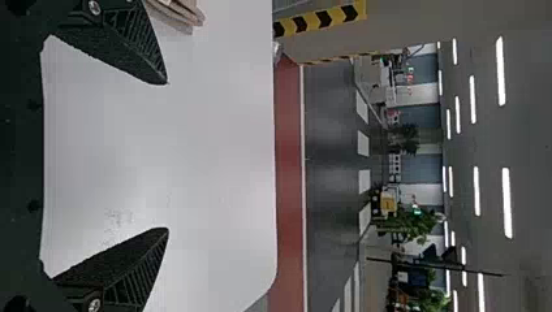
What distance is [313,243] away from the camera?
334.3cm

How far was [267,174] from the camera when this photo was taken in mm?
503

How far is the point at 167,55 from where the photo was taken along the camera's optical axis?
0.996ft

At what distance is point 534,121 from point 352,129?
286.7 cm

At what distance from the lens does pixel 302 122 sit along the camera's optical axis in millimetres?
3195

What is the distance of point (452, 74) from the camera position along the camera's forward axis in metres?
9.93

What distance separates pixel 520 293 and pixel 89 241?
6.48m

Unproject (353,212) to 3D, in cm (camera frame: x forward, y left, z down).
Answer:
(567.1, -146.9, 116.2)

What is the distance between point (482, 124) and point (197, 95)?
8.02m

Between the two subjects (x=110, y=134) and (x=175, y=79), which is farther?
(x=175, y=79)

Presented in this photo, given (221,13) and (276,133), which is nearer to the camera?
(221,13)

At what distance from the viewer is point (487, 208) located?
6367 millimetres

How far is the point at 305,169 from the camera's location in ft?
10.50

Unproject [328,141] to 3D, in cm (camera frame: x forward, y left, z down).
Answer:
(419.8, -71.8, -20.4)

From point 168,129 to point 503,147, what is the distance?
659.5 cm

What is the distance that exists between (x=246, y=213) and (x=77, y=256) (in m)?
0.24

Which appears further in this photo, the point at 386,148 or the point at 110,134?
the point at 386,148

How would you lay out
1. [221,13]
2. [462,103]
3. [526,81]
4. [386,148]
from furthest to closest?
1. [386,148]
2. [462,103]
3. [526,81]
4. [221,13]

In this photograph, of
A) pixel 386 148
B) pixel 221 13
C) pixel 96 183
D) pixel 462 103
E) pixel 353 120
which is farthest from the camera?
pixel 386 148

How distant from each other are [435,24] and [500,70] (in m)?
4.26

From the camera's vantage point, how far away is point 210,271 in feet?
1.16

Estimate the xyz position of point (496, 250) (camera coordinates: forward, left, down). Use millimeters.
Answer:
(5809, -4490, 1985)

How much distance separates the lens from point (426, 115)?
44.642ft
